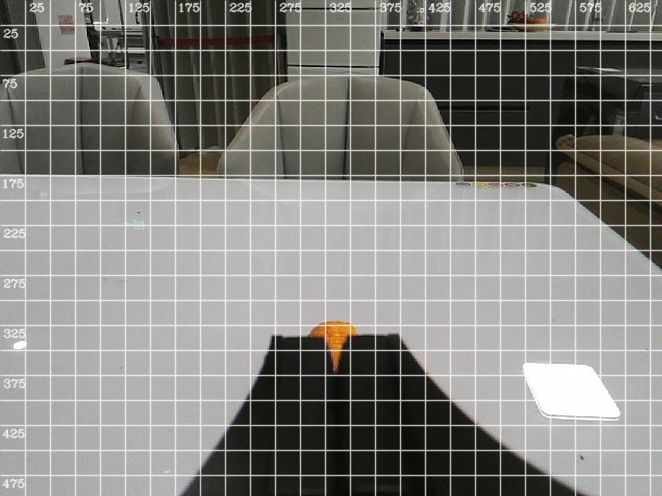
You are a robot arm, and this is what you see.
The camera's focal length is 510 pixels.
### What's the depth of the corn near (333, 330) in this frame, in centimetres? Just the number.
39.1

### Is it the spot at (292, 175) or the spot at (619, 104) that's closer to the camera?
spot at (292, 175)

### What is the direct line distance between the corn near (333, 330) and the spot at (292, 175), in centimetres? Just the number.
68.6

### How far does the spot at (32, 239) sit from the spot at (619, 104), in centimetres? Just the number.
176.2

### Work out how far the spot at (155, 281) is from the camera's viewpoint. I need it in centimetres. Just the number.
55.4

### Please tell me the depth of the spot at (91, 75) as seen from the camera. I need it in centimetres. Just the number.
116.1

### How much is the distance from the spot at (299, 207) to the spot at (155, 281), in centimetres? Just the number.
28.5

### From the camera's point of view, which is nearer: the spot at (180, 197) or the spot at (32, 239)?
spot at (32, 239)

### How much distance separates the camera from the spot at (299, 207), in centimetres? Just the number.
78.2

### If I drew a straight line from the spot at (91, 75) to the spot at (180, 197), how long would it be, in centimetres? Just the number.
54.6

